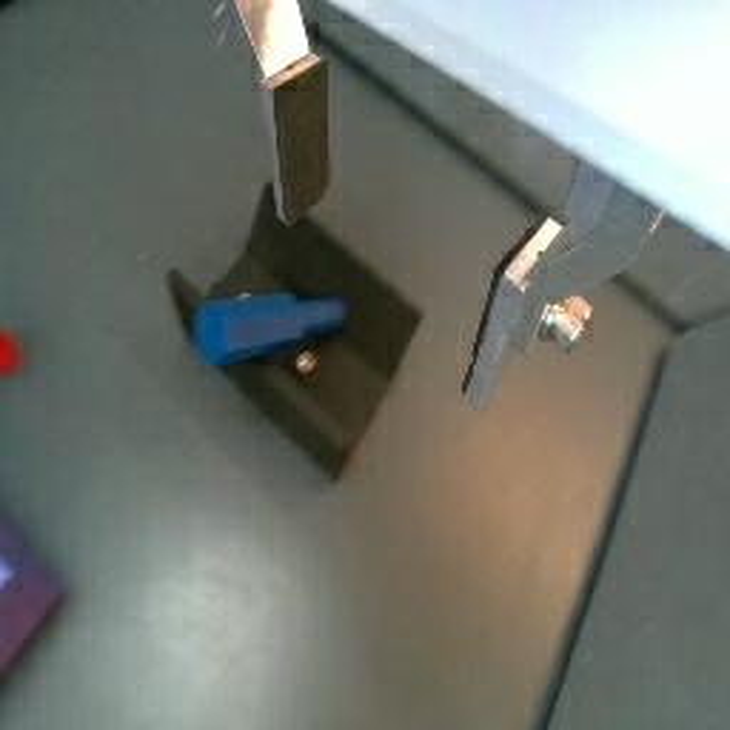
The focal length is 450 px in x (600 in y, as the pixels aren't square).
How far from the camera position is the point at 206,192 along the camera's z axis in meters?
0.323

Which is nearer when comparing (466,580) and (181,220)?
(466,580)

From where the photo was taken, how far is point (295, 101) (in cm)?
14.5

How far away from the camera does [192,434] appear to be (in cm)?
26.2

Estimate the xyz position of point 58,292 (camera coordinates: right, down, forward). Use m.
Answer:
(-0.189, -0.036, 0.281)

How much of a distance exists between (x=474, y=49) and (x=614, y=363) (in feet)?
0.976

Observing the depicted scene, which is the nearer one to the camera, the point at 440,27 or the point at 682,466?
the point at 440,27

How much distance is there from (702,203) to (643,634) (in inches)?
9.12

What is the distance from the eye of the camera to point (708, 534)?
0.794ft

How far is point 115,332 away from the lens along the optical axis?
0.911ft

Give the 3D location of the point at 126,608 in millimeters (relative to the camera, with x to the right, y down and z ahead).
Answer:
(-118, 93, 228)

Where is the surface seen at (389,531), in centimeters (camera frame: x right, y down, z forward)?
(1.9, 7.1, 25.8)

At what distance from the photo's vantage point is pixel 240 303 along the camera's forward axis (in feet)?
0.684

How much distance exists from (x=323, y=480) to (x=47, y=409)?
163mm

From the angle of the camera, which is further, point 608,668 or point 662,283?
point 662,283

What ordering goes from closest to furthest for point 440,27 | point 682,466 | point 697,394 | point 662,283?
point 440,27, point 682,466, point 697,394, point 662,283

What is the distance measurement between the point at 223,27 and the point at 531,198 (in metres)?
0.283

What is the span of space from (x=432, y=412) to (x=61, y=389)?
0.225 metres

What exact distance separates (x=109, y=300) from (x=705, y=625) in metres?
0.362

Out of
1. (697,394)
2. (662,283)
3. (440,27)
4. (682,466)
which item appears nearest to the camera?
(440,27)

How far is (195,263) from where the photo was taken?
0.301 meters

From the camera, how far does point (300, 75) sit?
0.141 meters

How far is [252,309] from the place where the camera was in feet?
0.692
